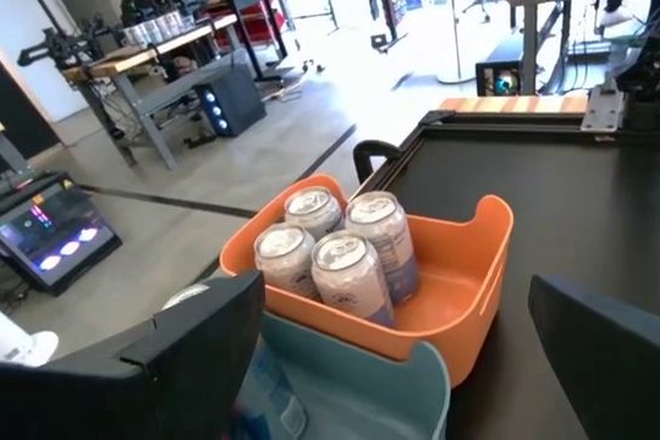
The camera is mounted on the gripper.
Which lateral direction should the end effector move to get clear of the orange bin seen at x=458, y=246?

left

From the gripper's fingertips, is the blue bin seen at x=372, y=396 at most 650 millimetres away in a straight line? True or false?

true

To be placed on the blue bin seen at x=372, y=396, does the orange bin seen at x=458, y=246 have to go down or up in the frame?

down

